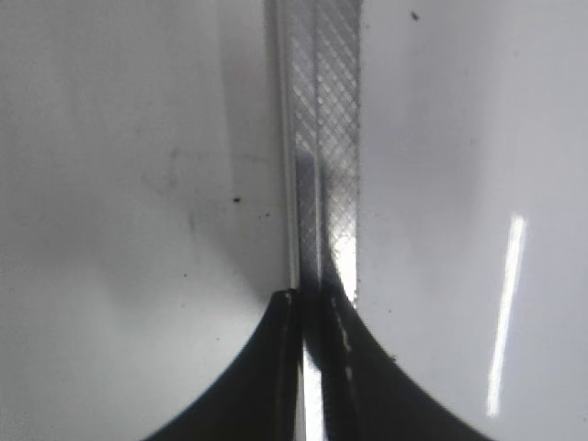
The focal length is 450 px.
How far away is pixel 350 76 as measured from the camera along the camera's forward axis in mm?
107

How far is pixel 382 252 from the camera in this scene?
0.12 meters

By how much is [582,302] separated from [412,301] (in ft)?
0.18

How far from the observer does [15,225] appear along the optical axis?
0.354 ft

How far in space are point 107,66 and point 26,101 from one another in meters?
0.02

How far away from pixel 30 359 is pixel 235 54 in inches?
3.71

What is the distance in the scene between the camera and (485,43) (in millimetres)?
107

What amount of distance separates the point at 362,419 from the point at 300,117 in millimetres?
67

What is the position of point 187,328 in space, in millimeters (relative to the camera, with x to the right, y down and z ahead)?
(-29, 34, 124)

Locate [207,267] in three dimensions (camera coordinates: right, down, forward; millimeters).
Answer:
(-23, 16, 119)

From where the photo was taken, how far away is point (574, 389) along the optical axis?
0.15 m

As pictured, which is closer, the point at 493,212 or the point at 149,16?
the point at 149,16

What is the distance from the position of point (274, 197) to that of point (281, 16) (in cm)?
4.3

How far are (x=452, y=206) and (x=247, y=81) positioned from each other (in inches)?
2.49

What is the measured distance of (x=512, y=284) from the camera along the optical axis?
0.14 meters

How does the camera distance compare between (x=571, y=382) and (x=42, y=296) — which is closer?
(x=42, y=296)

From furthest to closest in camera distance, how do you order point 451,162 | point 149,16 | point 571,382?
point 571,382 > point 451,162 > point 149,16

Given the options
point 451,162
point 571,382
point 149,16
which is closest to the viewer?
point 149,16

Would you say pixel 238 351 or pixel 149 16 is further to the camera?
pixel 238 351

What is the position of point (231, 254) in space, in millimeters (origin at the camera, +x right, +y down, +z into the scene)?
(-16, 13, 120)

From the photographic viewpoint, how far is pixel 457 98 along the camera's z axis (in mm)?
110

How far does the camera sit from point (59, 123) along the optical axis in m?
0.10

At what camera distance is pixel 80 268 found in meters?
0.11
